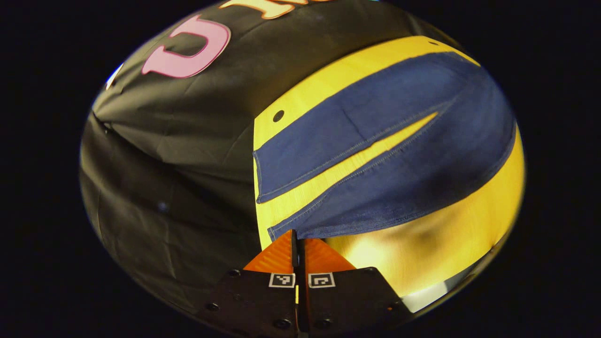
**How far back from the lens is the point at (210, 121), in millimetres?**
Roughly 527 millimetres from the viewpoint.

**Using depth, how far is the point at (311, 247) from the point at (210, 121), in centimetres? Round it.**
Around 65 centimetres, point to point.

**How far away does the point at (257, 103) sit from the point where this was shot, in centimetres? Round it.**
It's about 54 centimetres away.

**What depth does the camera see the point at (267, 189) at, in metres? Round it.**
Its depth is about 0.39 metres.

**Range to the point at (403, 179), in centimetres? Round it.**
Estimated at 20 centimetres.

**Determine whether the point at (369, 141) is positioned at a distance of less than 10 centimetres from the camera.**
no

